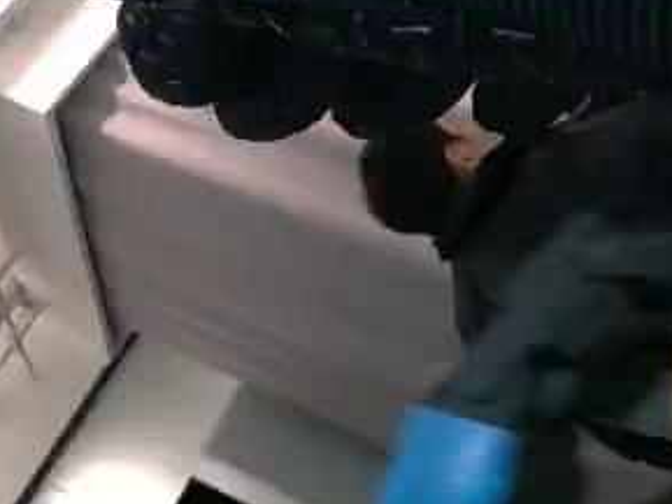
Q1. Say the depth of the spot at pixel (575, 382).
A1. 205mm

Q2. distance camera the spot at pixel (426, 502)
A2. 200mm

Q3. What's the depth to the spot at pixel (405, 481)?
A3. 204mm

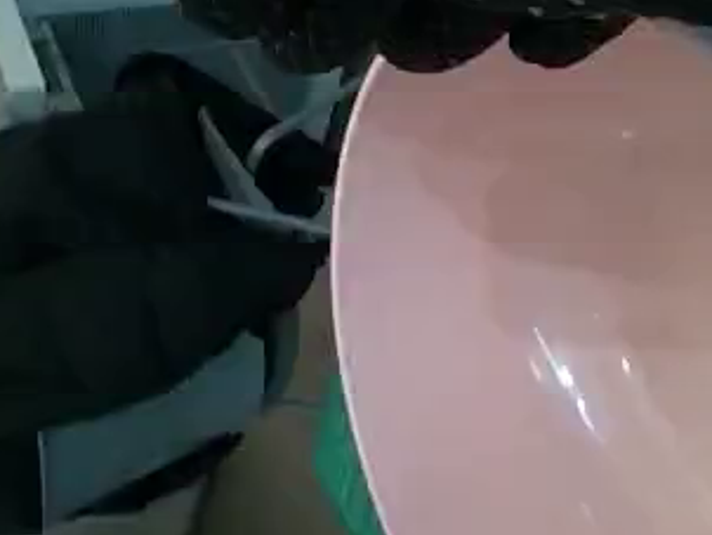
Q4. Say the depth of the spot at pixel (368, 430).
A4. 252mm

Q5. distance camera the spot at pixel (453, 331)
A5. 254mm

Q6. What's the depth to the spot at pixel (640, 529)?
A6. 241mm

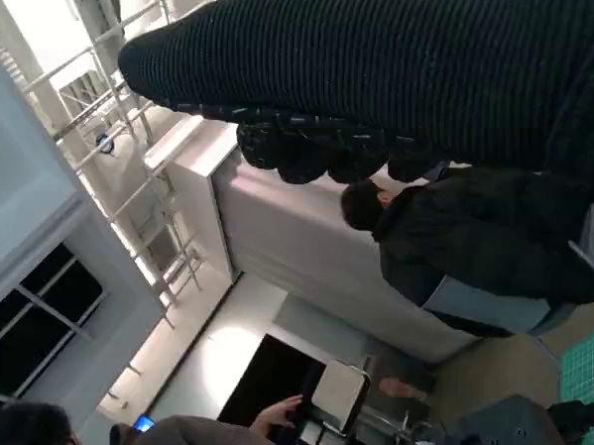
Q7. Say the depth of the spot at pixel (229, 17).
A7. 68mm

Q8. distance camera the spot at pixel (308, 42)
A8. 62mm

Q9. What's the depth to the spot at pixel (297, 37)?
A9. 62mm

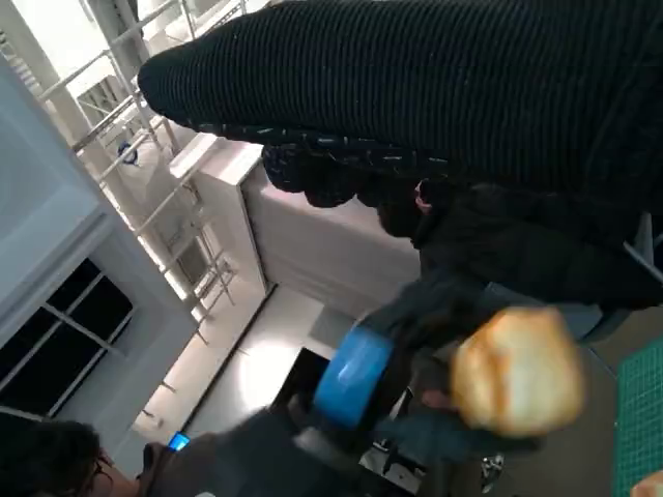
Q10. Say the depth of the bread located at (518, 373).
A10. 193mm

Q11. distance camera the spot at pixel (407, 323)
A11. 241mm

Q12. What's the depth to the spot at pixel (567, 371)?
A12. 189mm

